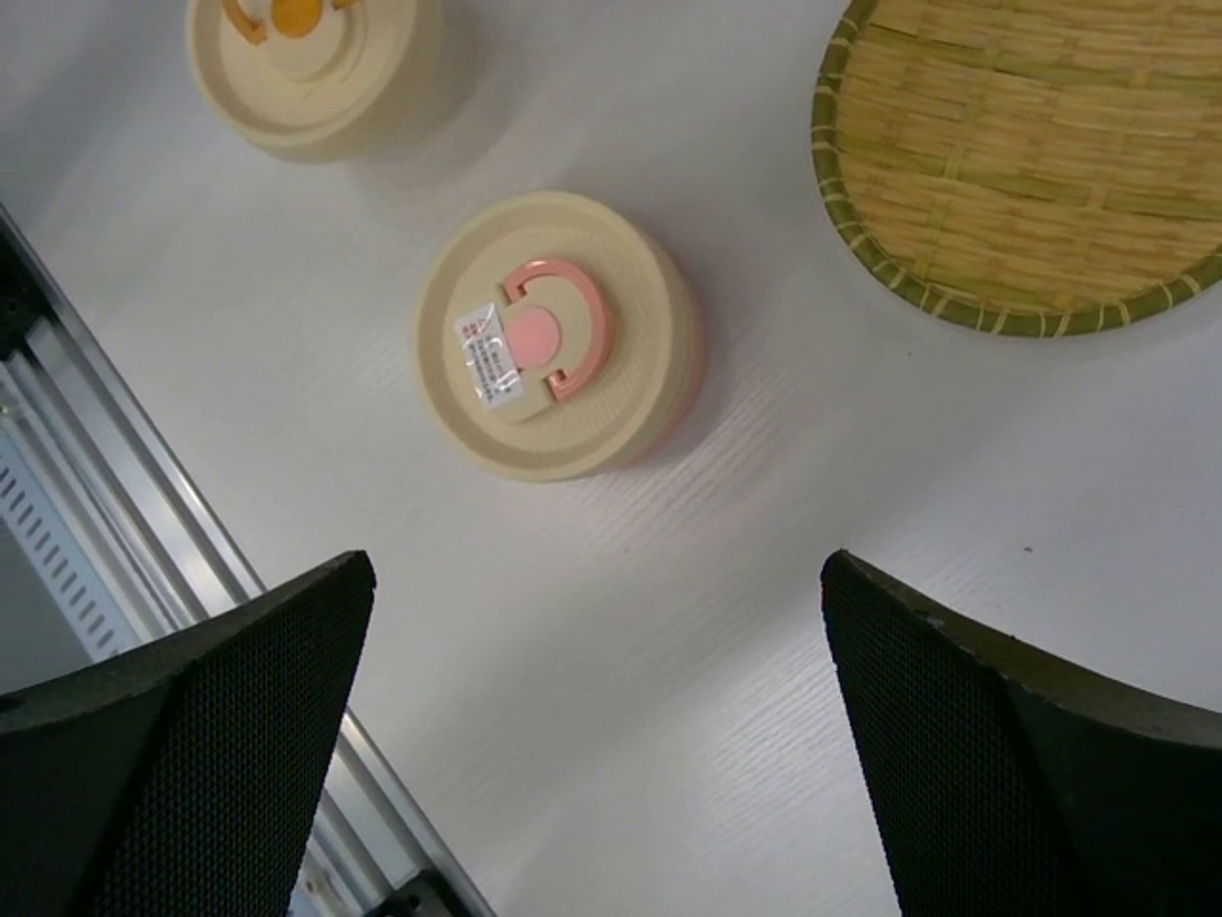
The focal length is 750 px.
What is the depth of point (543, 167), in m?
0.37
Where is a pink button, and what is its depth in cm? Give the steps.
Position in the image: (531, 335)
Opposite edges: (528, 308), (540, 368)
Apparent size = sqrt((540 - 528)^2 + (368 - 308)^2) = 61 px
True size ≈ 2.4 cm
Depth = focal length * true size / apparent size = 750 * 2.4 / 61 = 29.5 cm
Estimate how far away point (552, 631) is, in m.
0.37
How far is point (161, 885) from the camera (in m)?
0.08
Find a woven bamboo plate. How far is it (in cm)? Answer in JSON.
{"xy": [1020, 151], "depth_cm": 29.8}
